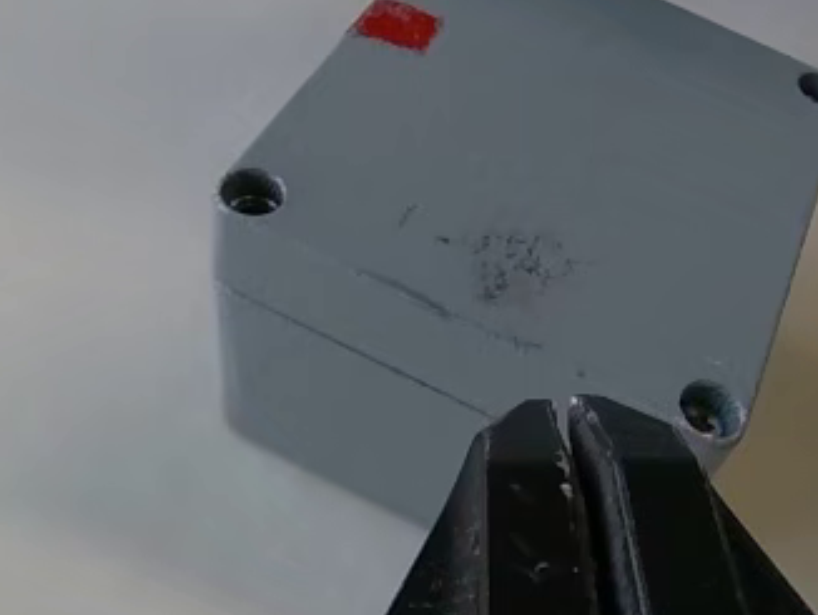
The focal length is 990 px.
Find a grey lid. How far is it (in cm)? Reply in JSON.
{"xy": [545, 131], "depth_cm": 14.1}
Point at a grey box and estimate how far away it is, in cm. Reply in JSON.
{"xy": [324, 395], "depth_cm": 14.2}
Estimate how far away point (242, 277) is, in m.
0.129
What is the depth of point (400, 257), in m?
0.123
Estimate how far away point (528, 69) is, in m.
0.148
